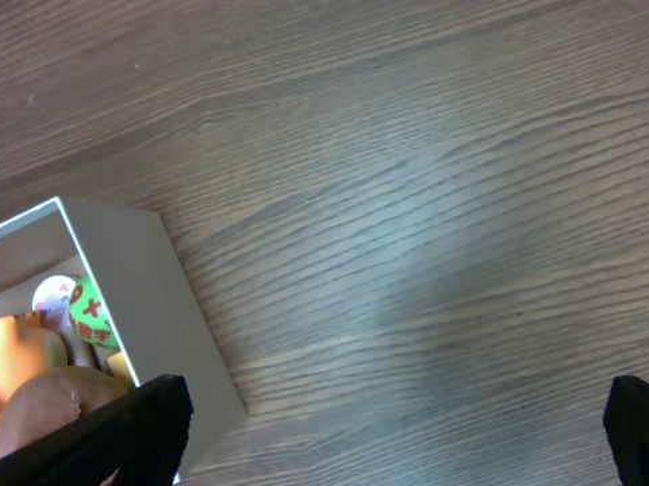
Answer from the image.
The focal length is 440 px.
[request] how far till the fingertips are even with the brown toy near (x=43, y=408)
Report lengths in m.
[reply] 0.113 m.
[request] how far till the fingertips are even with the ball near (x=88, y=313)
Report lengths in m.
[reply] 0.176 m.
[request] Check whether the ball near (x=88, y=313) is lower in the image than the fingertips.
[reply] No.
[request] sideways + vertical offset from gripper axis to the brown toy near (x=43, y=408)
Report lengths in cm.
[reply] Left by 19.9 cm, down by 11.9 cm.
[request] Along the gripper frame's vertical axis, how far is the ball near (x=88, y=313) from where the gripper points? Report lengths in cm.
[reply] Down by 9.7 cm.
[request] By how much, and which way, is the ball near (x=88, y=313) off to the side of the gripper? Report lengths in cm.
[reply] Left by 20.7 cm.
